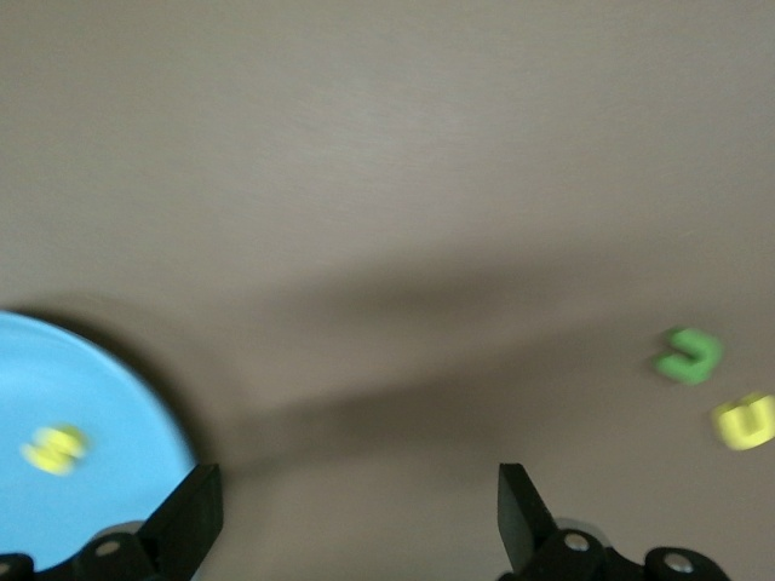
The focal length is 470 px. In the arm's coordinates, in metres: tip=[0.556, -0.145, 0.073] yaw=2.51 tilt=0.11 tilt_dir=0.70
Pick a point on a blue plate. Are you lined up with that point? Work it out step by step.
Blue plate: at (61, 380)
Spot straight below the gripper: (375, 385)
Offset right in the image ≈ -0.163 m
Offset up in the image ≈ 0.007 m
Image right, in the arm's axes = (cos(yaw), sin(yaw)) = (cos(2.51), sin(2.51)) = (-0.807, 0.590)
Image up, in the arm's axes = (-sin(yaw), cos(yaw)) = (-0.590, -0.807)
Move = offset right × image right + offset up × image up = -0.163 × (-0.807, 0.590) + 0.007 × (-0.590, -0.807) = (0.127, -0.102) m
Target = tip + move = (0.556, -0.145) + (0.127, -0.102) = (0.683, -0.247) m
Distance to move = √(0.127² + (-0.102)²) = 0.163 m
Lined up (within 0.02 m)? 0.163 ≥ 0.02, so no
